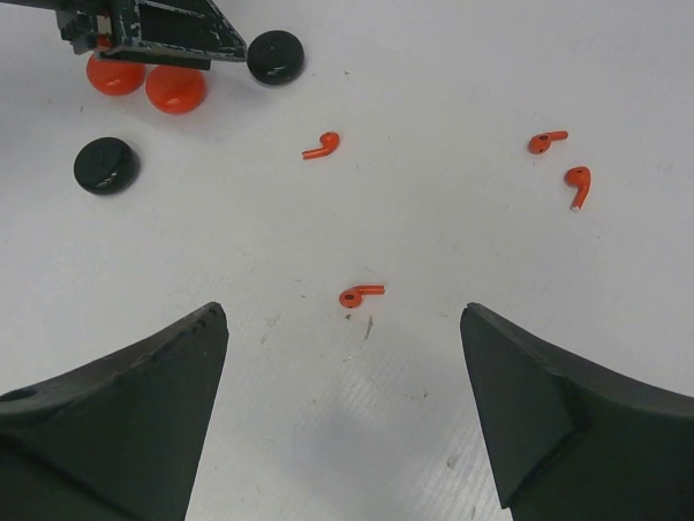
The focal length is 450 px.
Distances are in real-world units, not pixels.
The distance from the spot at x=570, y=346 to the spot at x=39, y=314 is 379 mm.
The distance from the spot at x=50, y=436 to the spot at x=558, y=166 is 348 mm.
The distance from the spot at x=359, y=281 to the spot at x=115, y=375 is 238 mm.
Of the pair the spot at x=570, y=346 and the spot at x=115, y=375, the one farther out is the spot at x=570, y=346.
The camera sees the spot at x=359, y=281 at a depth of 318 mm.
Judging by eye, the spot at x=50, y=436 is 62 mm from the camera.
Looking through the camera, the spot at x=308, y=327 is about 311 mm away.
